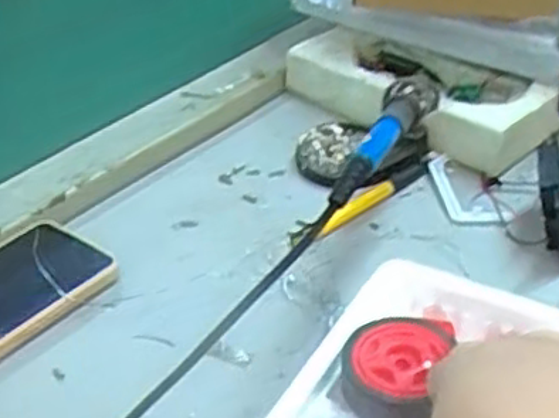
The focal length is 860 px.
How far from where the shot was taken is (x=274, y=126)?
0.691m

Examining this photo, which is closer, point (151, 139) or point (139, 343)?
point (139, 343)

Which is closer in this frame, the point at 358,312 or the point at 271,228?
the point at 358,312

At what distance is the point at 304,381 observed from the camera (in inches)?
16.20

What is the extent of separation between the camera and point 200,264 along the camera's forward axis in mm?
533

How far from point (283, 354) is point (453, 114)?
0.805 ft

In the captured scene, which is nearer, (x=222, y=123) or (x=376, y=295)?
(x=376, y=295)

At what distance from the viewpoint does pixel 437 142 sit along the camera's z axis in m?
0.636

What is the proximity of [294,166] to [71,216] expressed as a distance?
0.164 metres

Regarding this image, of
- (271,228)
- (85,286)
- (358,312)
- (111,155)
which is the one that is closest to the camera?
(358,312)

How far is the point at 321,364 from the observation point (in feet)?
1.383

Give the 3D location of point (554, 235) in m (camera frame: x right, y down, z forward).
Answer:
(0.170, 0.017, 0.546)

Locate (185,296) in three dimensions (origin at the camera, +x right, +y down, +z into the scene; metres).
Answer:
(-0.056, 0.053, 0.512)

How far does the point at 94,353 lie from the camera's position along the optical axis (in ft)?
1.588

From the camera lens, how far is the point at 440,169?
62.9 centimetres

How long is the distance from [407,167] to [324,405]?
0.840ft

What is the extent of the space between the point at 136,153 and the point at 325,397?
28.0cm

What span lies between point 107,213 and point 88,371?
0.147 meters

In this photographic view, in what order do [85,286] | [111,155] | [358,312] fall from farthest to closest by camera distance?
[111,155] > [85,286] > [358,312]

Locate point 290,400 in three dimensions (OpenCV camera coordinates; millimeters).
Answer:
(5, 89, 401)

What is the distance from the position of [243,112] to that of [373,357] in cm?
33.0

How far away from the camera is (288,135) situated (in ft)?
2.206

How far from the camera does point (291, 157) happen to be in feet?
2.088
